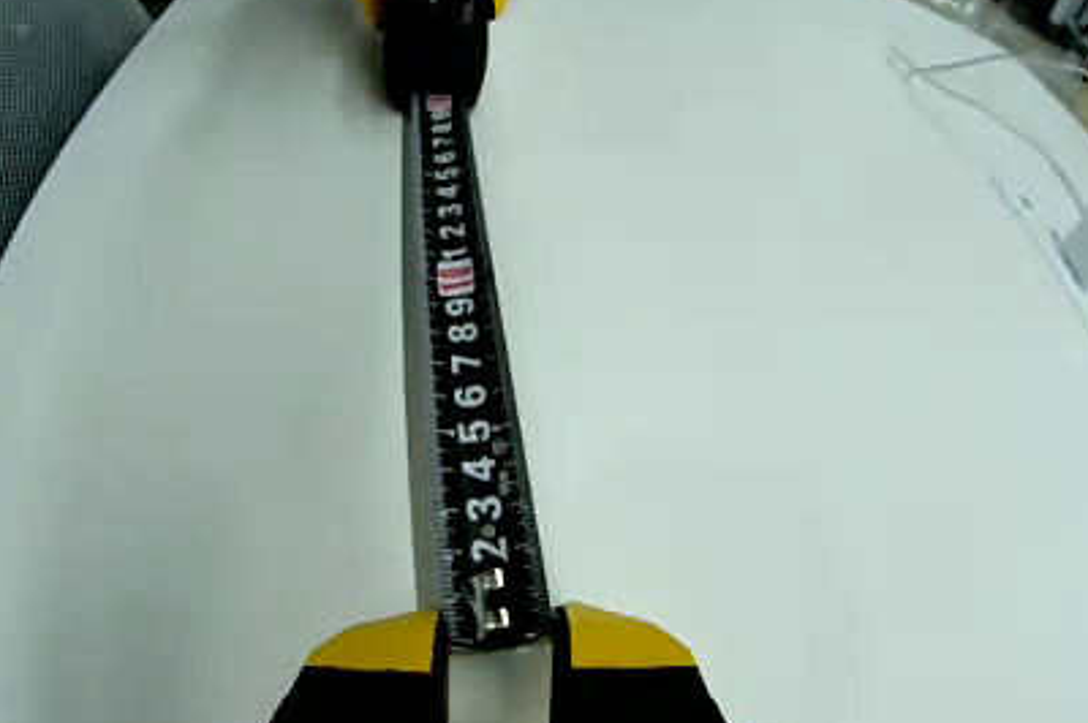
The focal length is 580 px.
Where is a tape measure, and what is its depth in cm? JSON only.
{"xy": [490, 585], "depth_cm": 12.3}
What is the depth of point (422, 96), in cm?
24.0
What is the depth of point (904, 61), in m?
0.340
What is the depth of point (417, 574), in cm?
12.9
